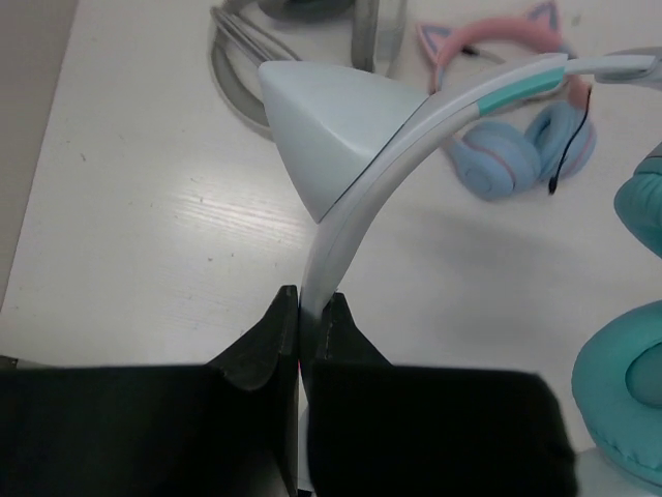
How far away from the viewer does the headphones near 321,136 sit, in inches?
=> 5 inches
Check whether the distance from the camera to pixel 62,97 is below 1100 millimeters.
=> yes
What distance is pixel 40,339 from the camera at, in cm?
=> 46 centimeters
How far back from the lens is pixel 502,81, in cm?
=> 10 centimeters
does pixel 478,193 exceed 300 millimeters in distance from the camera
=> yes
